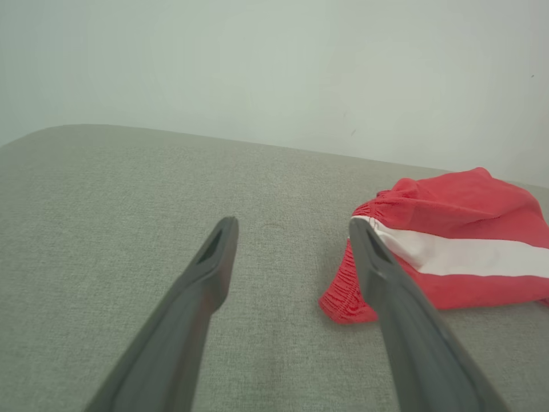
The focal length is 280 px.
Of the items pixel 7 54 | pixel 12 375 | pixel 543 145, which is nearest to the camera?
pixel 12 375

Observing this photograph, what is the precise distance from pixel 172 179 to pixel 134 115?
388 millimetres

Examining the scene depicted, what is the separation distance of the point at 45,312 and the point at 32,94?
0.607 metres

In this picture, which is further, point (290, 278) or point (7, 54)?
point (7, 54)

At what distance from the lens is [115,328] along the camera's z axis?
0.579ft

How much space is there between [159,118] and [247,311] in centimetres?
55.0

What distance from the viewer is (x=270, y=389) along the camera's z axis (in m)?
0.160

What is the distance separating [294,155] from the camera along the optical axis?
0.431 metres

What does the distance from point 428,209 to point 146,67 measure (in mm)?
585

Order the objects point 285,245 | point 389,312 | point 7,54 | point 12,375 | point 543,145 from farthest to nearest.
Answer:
point 543,145 > point 7,54 > point 285,245 > point 12,375 > point 389,312

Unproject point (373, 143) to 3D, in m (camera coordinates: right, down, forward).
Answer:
(0.242, -0.152, 0.673)

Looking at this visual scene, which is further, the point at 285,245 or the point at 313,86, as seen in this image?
the point at 313,86

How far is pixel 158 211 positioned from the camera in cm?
26.6

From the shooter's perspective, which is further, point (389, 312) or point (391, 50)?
point (391, 50)

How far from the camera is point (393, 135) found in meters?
0.665

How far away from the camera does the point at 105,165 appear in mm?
326

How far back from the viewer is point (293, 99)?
2.014ft

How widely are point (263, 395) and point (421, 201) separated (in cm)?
17.9

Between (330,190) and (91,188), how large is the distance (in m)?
0.264

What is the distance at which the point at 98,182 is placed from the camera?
29.6 centimetres

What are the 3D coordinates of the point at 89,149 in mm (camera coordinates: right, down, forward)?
(-236, -72, 359)

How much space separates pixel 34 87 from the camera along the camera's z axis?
56.8 cm

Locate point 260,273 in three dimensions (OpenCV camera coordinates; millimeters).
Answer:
(-11, 54, 223)
